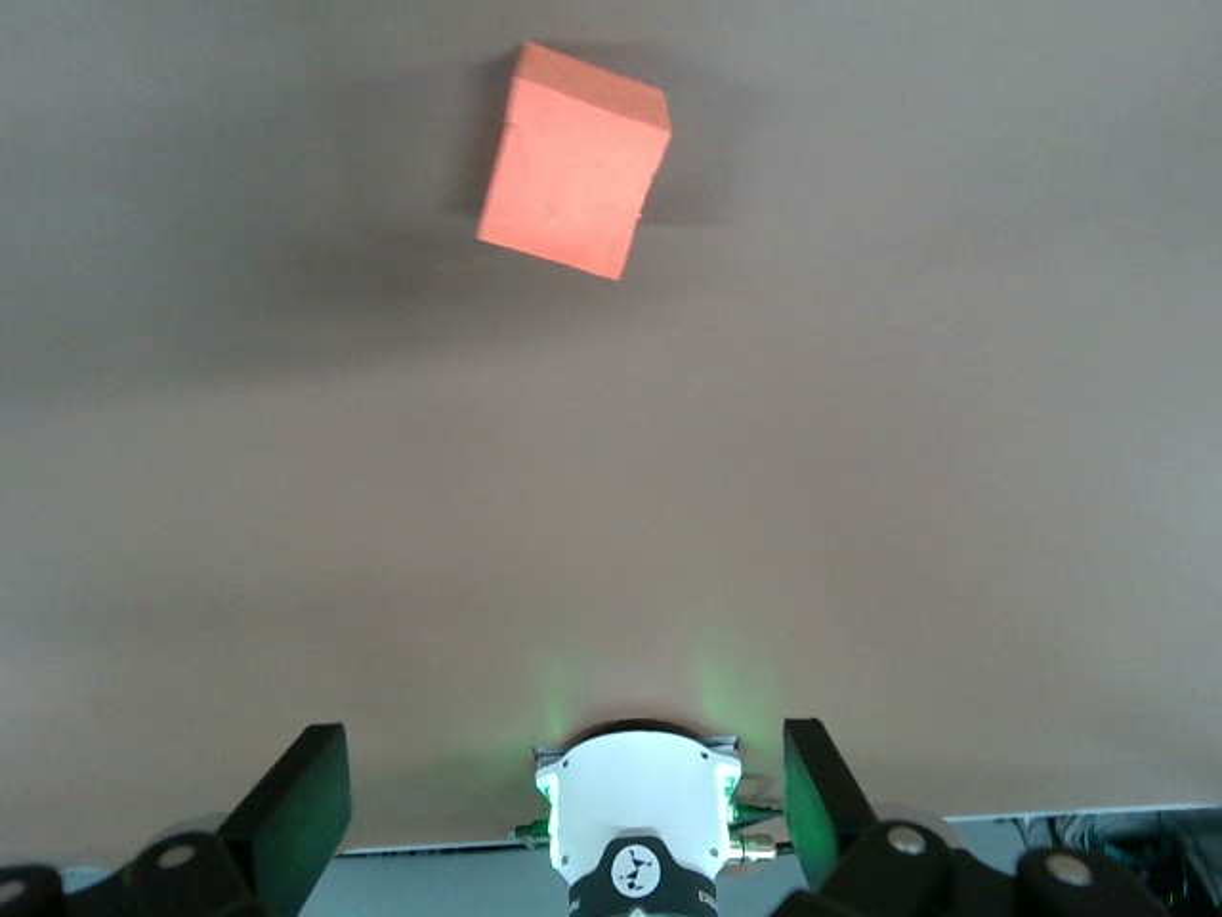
The orange block at [569, 161] — depth? Roughly is fine.
I'd say 27 cm.
Planning a pinch grasp: is the orange block at [569, 161] narrower than the 13 cm finger gap?
yes
